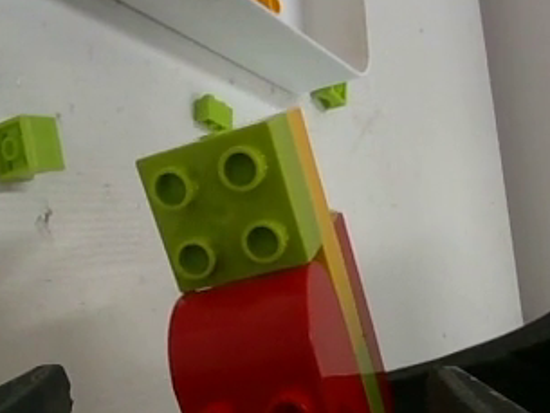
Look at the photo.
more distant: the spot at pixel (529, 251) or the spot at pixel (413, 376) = the spot at pixel (529, 251)
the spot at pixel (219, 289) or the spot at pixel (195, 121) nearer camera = the spot at pixel (219, 289)
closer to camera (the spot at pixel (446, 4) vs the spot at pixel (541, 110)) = the spot at pixel (446, 4)
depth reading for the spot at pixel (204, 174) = 14.8 centimetres
